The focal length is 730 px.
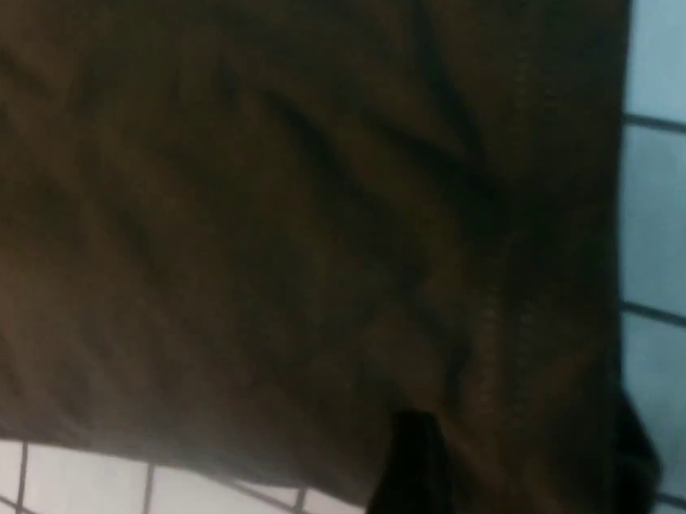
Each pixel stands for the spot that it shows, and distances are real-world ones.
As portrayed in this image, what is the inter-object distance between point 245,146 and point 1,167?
3.22 inches

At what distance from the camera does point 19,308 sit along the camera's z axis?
212 millimetres

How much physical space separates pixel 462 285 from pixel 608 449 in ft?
0.15

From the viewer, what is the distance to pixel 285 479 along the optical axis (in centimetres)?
19.2

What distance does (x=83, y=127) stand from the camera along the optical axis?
0.21m

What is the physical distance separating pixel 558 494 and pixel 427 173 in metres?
0.08

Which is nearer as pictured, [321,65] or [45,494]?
[321,65]

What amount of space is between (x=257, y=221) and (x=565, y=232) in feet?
0.25

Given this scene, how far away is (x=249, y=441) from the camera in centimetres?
19.1

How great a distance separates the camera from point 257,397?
7.41 inches

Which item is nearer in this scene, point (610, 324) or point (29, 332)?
point (610, 324)

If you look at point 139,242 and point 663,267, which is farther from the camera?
point 139,242

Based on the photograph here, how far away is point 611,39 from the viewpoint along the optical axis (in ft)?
0.51

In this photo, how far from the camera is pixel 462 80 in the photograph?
6.56 inches

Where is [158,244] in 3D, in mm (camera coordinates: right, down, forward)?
(-50, -3, 199)

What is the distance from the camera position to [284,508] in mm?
198

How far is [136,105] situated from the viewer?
7.93 inches

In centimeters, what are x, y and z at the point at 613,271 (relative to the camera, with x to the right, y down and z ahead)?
(5.8, 0.3, 15.9)

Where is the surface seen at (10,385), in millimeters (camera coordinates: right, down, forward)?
(-99, 38, 218)

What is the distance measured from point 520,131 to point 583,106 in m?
0.01

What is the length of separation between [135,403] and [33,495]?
0.212ft
